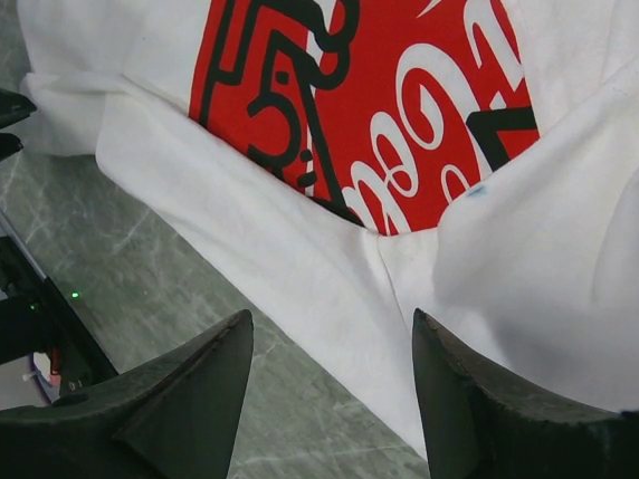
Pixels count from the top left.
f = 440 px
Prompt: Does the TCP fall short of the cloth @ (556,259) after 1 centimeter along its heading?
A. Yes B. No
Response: A

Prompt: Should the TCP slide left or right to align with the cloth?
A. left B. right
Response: B

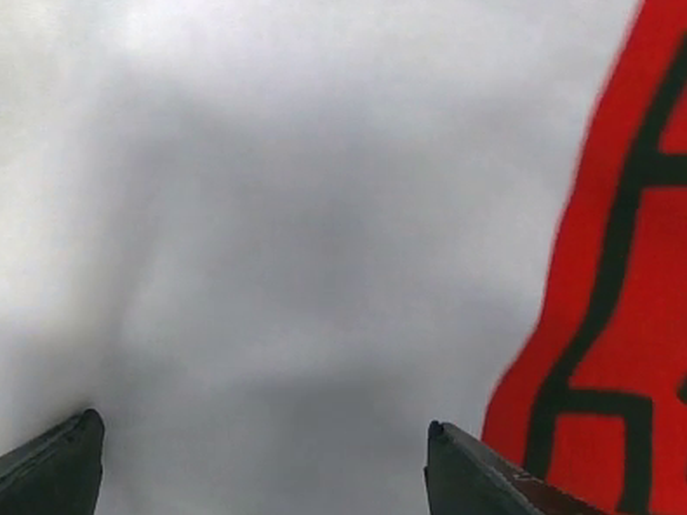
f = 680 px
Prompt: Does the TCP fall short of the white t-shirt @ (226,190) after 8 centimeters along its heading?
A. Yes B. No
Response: B

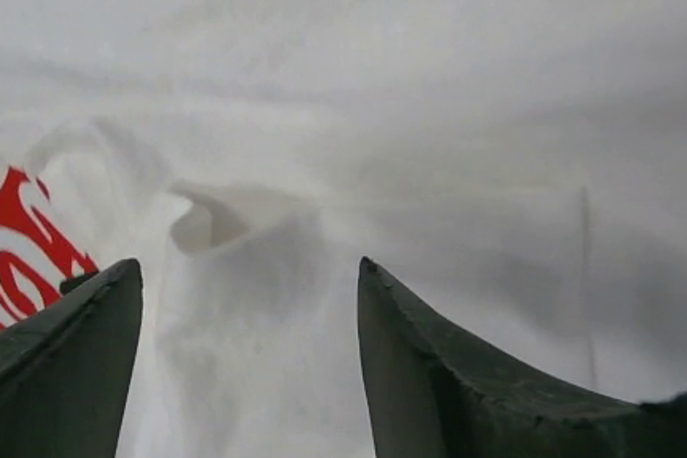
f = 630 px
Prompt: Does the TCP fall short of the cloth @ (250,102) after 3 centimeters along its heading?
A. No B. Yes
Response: B

